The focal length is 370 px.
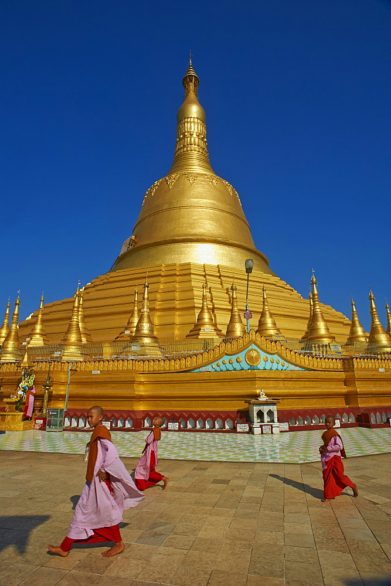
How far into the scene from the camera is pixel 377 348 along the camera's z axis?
62.0 feet

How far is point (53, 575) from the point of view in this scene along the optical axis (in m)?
3.00

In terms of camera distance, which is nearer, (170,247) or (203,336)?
(203,336)

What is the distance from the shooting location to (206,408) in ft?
41.3

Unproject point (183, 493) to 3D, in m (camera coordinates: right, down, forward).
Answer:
(-0.17, 2.89, 5.28)

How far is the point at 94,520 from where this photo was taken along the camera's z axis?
349 centimetres

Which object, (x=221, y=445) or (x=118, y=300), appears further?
(x=118, y=300)

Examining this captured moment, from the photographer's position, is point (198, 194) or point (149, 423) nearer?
point (149, 423)

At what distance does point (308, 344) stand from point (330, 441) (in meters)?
10.6

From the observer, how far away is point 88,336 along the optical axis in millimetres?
19391

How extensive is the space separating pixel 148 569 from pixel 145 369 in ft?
35.6

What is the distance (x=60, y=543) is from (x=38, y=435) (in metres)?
9.35

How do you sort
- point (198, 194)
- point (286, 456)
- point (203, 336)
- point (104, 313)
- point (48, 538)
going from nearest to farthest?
point (48, 538) < point (286, 456) < point (203, 336) < point (104, 313) < point (198, 194)

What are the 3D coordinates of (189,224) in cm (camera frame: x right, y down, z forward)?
(-43, -501, 2664)

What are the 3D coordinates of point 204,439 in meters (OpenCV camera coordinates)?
(0.27, 4.22, 10.52)

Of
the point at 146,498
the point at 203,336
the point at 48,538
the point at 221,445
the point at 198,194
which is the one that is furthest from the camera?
the point at 198,194

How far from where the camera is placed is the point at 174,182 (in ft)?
98.3

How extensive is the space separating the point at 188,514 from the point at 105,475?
1380mm

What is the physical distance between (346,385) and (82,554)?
1267 cm

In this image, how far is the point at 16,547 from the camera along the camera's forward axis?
3527 mm

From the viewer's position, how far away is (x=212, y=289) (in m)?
21.7

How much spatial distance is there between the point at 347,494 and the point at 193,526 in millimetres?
2484

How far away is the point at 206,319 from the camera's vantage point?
17.3m
